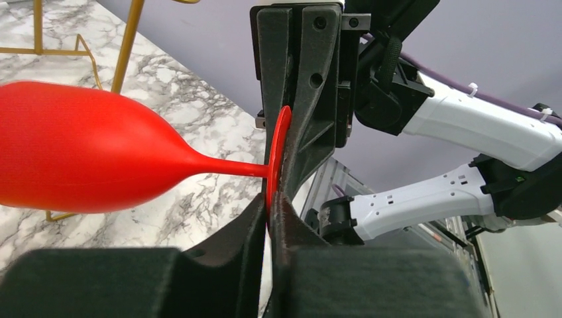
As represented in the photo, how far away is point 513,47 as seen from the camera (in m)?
0.531

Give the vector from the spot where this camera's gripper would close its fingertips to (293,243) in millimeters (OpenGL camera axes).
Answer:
(10, -4, 68)

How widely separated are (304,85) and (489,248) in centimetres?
292.8

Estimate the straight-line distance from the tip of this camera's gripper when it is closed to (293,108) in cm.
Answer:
6.1

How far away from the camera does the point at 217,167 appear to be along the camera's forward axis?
166 mm

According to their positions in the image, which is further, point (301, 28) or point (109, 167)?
point (301, 28)

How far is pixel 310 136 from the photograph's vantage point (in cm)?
19.6

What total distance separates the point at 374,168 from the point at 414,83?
0.527 metres

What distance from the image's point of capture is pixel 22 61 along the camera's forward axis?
1.627 feet

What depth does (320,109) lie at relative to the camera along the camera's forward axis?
8.00 inches

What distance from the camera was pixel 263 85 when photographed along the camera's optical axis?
0.186m

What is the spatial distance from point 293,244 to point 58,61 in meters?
0.658

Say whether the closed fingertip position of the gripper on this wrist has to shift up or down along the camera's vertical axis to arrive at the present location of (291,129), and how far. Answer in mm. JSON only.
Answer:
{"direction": "up", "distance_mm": 39}

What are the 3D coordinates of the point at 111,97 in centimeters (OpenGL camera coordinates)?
(-9.9, 3.7, -16.3)

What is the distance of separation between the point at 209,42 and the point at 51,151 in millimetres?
642

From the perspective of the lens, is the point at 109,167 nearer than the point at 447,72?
Yes

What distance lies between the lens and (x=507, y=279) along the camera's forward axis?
7.080 feet

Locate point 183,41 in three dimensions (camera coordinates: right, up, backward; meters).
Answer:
(-0.258, 0.310, -0.731)

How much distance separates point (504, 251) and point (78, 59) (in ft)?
9.666

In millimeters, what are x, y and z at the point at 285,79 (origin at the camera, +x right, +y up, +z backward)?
(1, 52, -182)

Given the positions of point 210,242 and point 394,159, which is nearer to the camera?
point 210,242

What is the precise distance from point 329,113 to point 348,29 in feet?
0.183

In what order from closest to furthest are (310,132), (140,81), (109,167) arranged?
(109,167) < (310,132) < (140,81)

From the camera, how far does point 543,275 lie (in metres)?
1.997

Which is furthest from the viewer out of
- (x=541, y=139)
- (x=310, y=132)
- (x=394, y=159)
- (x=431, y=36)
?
(x=394, y=159)

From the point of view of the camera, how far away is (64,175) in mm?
146

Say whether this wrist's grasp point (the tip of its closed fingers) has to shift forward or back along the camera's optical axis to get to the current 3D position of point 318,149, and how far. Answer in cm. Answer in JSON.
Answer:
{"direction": "forward", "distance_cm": 6.4}
